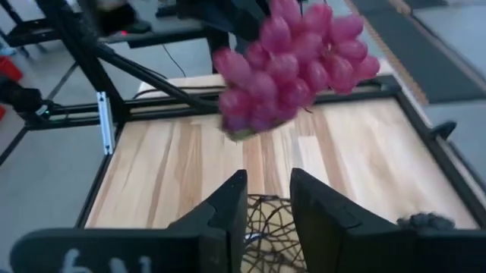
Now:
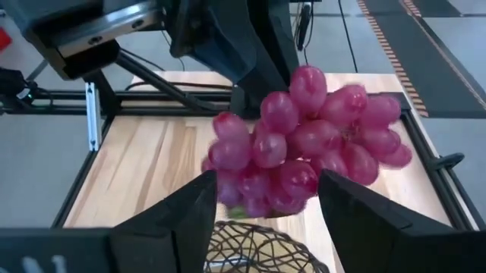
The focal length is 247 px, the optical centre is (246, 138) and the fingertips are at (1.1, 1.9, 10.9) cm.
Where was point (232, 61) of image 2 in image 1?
[225, 11]
